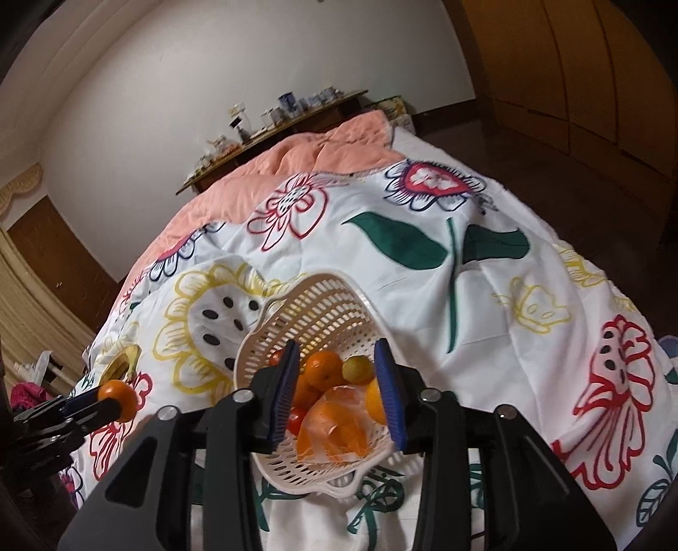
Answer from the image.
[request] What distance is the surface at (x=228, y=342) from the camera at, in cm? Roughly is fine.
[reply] Approximately 27cm.
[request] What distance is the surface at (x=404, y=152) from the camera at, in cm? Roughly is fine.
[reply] Approximately 78cm.
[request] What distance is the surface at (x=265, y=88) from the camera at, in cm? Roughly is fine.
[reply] Approximately 201cm.
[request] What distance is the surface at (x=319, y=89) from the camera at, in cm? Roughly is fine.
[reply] Approximately 212cm.
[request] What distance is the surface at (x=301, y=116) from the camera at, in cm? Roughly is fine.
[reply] Approximately 194cm.
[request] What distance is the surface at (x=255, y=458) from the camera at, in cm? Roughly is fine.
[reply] Approximately 18cm.
